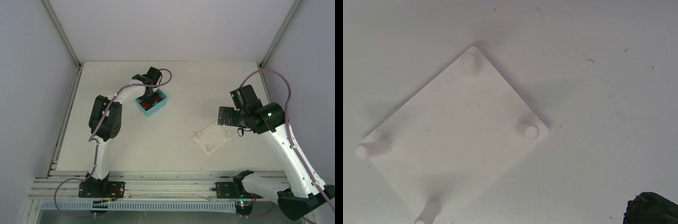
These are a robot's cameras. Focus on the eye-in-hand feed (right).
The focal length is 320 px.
Along the camera's viewing axis, the white base plate at (456, 137) is 329 millimeters out.
Centering the tool tip on the white base plate at (456, 137) calls for a sideways translation of 14 millimeters to the left.
